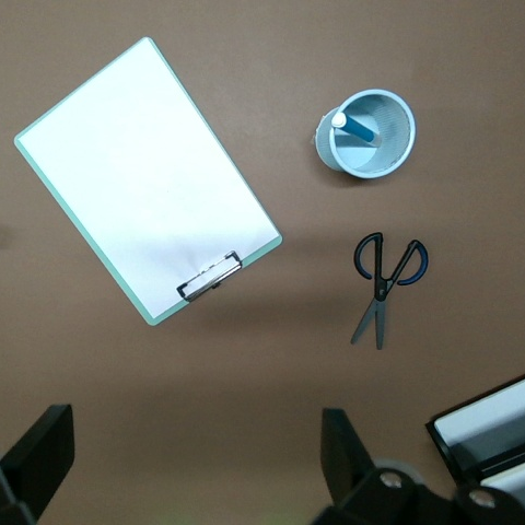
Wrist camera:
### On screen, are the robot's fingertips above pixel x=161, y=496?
Yes.

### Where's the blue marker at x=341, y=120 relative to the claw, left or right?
I'm going with right.

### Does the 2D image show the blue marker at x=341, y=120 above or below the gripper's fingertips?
In the 2D image, the blue marker at x=341, y=120 is above the gripper's fingertips.

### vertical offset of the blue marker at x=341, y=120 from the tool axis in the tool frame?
It's 6.8 inches up.

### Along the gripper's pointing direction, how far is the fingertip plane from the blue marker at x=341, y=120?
Close to 11.1 inches.

